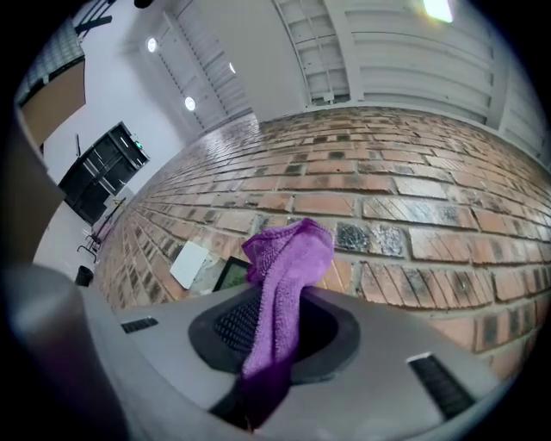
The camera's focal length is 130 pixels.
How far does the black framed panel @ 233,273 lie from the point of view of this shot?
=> approximately 0.186m
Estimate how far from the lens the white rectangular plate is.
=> approximately 0.248m
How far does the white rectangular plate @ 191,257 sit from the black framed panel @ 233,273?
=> approximately 0.134m
